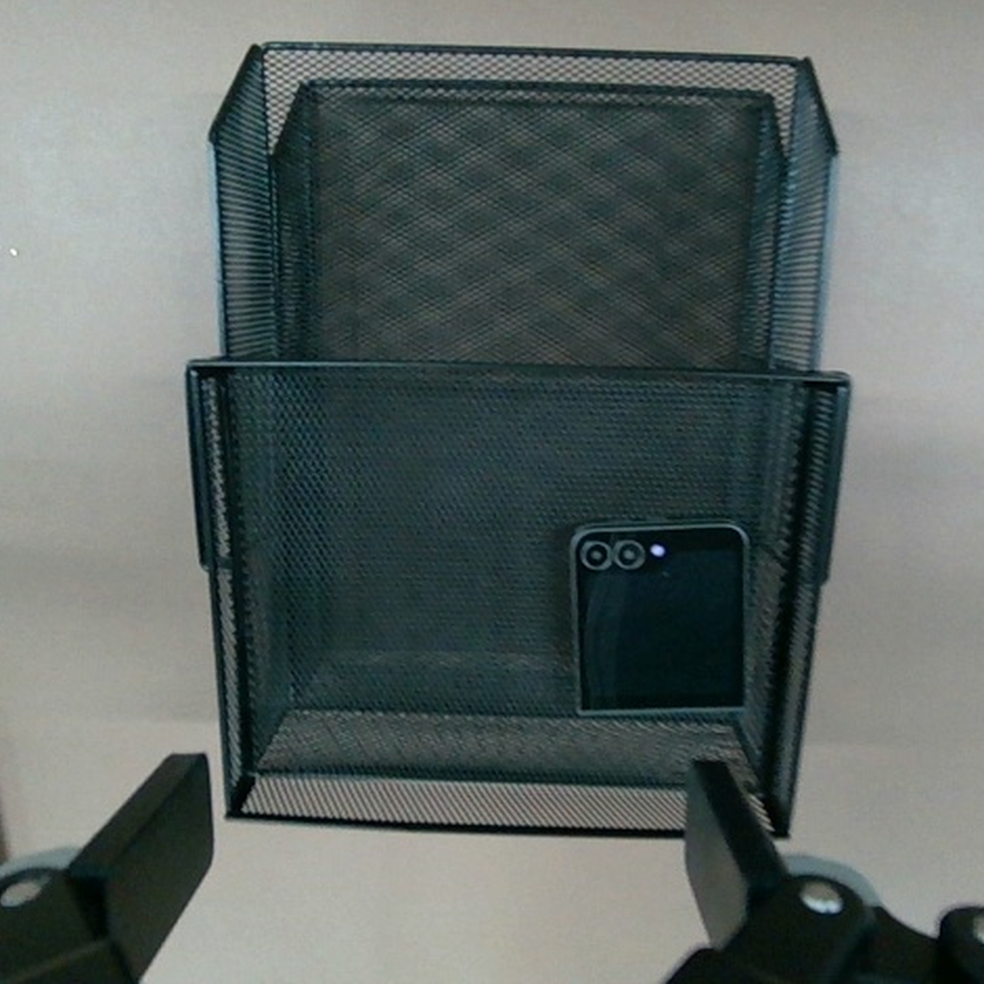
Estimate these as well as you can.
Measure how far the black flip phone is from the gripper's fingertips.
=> 7.3 in
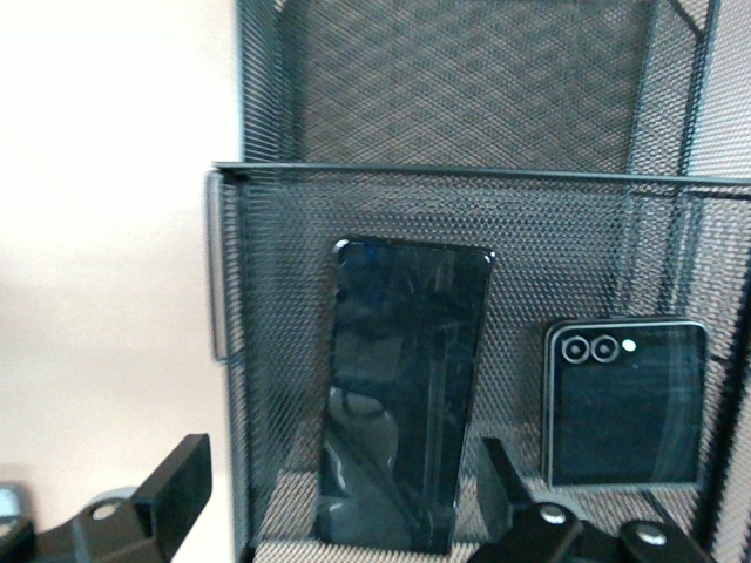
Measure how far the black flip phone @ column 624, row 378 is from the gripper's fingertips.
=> 5.2 in
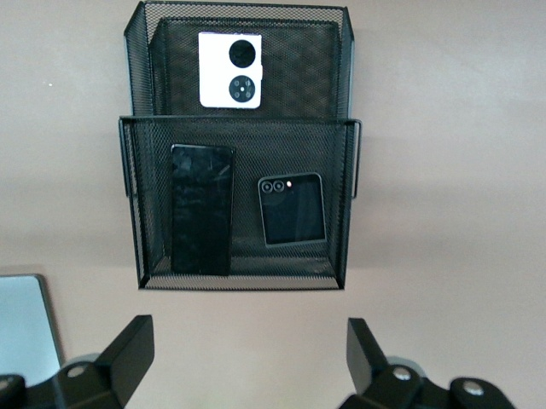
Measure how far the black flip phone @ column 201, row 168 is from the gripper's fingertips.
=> 9.4 in
